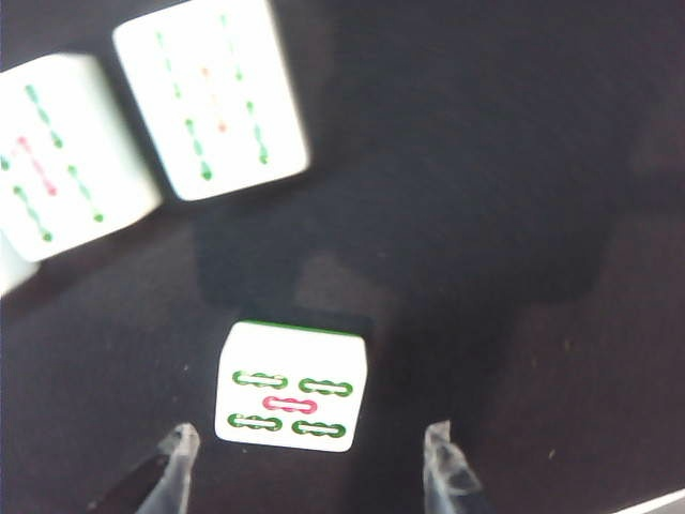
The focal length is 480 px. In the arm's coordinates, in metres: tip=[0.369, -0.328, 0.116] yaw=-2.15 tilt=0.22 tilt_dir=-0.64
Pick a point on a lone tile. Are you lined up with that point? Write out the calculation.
Lone tile: at (292, 386)
Going straight down, the gripper lands at: (322, 310)
Error right in the picture ~ -0.007 m
Error up in the picture ~ -0.017 m
Picture right, in the arm's axes = (cos(yaw), sin(yaw)) = (cos(-2.15), sin(-2.15)) = (-0.547, -0.837)
Picture up, in the arm's axes = (-sin(yaw), cos(yaw)) = (0.837, -0.547)
Move = error right * picture right + error up * picture up = -0.007 * (-0.547, -0.837) + (-0.017) * (0.837, -0.547) = (-0.010, 0.015) m
New position = tip + move = (0.369, -0.328) + (-0.010, 0.015) = (0.359, -0.313) m
Distance to move = sqrt((-0.010)**2 + 0.015**2) = 0.018 m
Lined up (within 0.02 m)? 0.018 < 0.02, so yes
